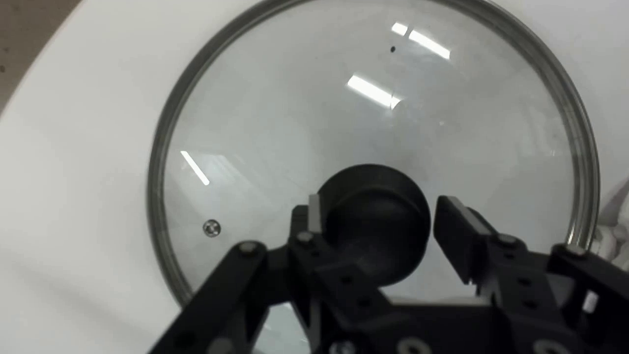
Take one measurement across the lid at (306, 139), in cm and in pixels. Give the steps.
True size ≈ 24.2 cm
Edge pixels: (151, 161), (581, 102)
Size in pixels = √((581 - 151)² + (161 - 102)²) = 434 px
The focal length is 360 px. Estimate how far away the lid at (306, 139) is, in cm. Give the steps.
Distance from the camera = focal length · true size / size in pixels = 360 · 24.2 / 434 = 20.1 cm
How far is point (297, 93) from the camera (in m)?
0.201
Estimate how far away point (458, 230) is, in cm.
14.2
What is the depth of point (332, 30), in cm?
19.4
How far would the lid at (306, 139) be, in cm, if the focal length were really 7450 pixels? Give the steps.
Distance from the camera = focal length · true size / size in pixels = 7450 · 24.2 / 434 = 415.4 cm
